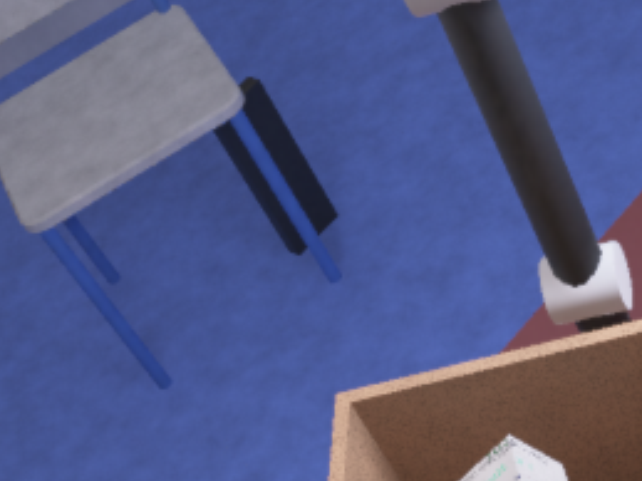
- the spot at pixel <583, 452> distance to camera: 1.4m
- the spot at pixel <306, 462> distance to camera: 2.8m
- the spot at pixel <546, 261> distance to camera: 1.4m
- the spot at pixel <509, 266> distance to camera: 2.9m
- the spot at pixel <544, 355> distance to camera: 1.3m
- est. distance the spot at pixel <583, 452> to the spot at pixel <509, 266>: 1.6m
